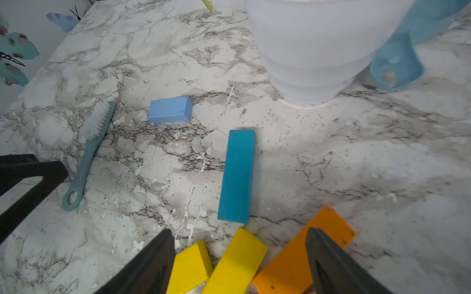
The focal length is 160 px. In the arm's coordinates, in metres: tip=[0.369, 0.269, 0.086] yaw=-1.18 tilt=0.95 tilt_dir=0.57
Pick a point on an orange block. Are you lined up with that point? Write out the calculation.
Orange block: at (285, 277)
Where the gripper would land if lowered vertically: (253, 238)
Offset right in the image ≈ 0.024 m
Offset up in the image ≈ -0.026 m
Image right, in the arm's axes = (cos(yaw), sin(yaw)) = (cos(-1.18), sin(-1.18)) = (0.381, -0.925)
Image up, in the arm's axes = (-sin(yaw), cos(yaw)) = (0.925, 0.381)
Move = offset right * image right + offset up * image up = 0.024 * (0.381, -0.925) + (-0.026) * (0.925, 0.381) = (-0.015, -0.032) m
Target = tip + move = (0.369, 0.269) + (-0.015, -0.032) = (0.354, 0.237) m
Length of the move = sqrt((-0.015)^2 + (-0.032)^2) = 0.035 m
Lined up (within 0.02 m)? 0.035 >= 0.02, so no
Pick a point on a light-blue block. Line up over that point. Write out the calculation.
Light-blue block: at (170, 109)
Where the gripper would land if lowered vertically: (253, 238)
Offset right in the image ≈ -0.106 m
Offset up in the image ≈ 0.144 m
Image right, in the arm's axes = (cos(yaw), sin(yaw)) = (cos(-1.18), sin(-1.18)) = (0.381, -0.925)
Image up, in the arm's axes = (-sin(yaw), cos(yaw)) = (0.925, 0.381)
Move = offset right * image right + offset up * image up = -0.106 * (0.381, -0.925) + 0.144 * (0.925, 0.381) = (0.093, 0.153) m
Target = tip + move = (0.369, 0.269) + (0.093, 0.153) = (0.462, 0.422) m
Length of the move = sqrt(0.093^2 + 0.153^2) = 0.179 m
Lined up to begin with (within 0.02 m)? 0.179 >= 0.02, so no
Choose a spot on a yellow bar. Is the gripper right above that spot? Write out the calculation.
Yellow bar: at (236, 268)
Where the gripper would land if lowered vertically: (253, 238)
Offset right in the image ≈ -0.017 m
Offset up in the image ≈ -0.022 m
Image right, in the arm's axes = (cos(yaw), sin(yaw)) = (cos(-1.18), sin(-1.18)) = (0.381, -0.925)
Image up, in the arm's axes = (-sin(yaw), cos(yaw)) = (0.925, 0.381)
Move = offset right * image right + offset up * image up = -0.017 * (0.381, -0.925) + (-0.022) * (0.925, 0.381) = (-0.027, 0.007) m
Target = tip + move = (0.369, 0.269) + (-0.027, 0.007) = (0.342, 0.276) m
Length of the move = sqrt((-0.027)^2 + 0.007^2) = 0.028 m
Lined up (within 0.02 m)? 0.028 >= 0.02, so no
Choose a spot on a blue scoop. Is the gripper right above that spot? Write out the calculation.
Blue scoop: at (396, 67)
Where the gripper would land if lowered vertically: (253, 238)
Offset right in the image ≈ 0.140 m
Offset up in the image ≈ 0.130 m
Image right, in the arm's axes = (cos(yaw), sin(yaw)) = (cos(-1.18), sin(-1.18)) = (0.381, -0.925)
Image up, in the arm's axes = (-sin(yaw), cos(yaw)) = (0.925, 0.381)
Move = offset right * image right + offset up * image up = 0.140 * (0.381, -0.925) + 0.130 * (0.925, 0.381) = (0.174, -0.080) m
Target = tip + move = (0.369, 0.269) + (0.174, -0.080) = (0.543, 0.189) m
Length of the move = sqrt(0.174^2 + (-0.080)^2) = 0.192 m
Lined up (within 0.02 m)? 0.192 >= 0.02, so no
